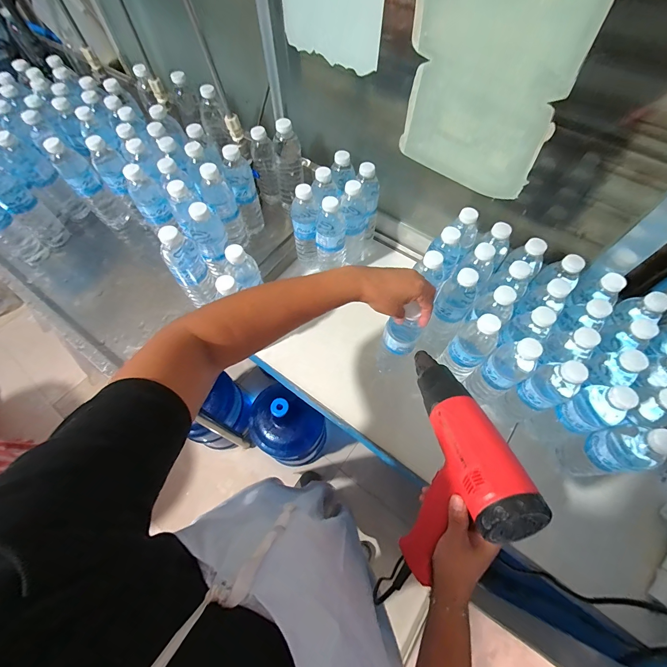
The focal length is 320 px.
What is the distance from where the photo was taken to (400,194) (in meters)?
0.720

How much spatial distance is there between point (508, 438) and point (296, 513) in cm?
43.9

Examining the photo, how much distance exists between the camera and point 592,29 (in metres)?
0.369

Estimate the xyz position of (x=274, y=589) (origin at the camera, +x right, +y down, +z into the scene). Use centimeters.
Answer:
(-4.4, 19.0, 23.9)

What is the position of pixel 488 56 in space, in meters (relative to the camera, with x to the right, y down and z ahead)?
(0.216, -0.387, 0.450)

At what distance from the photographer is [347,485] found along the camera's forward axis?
1.330 metres

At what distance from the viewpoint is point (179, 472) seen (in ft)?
4.261

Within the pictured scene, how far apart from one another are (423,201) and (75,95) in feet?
2.745

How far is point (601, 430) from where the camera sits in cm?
46.3

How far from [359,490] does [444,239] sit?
1077 millimetres

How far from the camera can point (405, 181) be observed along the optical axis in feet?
2.284

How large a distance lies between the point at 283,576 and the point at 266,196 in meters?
0.829

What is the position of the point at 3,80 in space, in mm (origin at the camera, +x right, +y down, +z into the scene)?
(-782, -601, 763)

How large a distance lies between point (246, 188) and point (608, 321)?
709 millimetres

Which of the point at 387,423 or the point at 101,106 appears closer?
the point at 387,423

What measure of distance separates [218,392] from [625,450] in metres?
1.056

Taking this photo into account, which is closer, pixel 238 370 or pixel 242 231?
pixel 242 231

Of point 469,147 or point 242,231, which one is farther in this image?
point 242,231

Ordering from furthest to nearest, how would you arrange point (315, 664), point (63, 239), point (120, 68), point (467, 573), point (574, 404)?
point (120, 68)
point (63, 239)
point (574, 404)
point (467, 573)
point (315, 664)

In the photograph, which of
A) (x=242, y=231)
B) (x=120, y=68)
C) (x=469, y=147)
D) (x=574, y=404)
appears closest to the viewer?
(x=574, y=404)

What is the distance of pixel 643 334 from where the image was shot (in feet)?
1.545

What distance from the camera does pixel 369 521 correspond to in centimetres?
124.2

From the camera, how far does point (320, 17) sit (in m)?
0.548
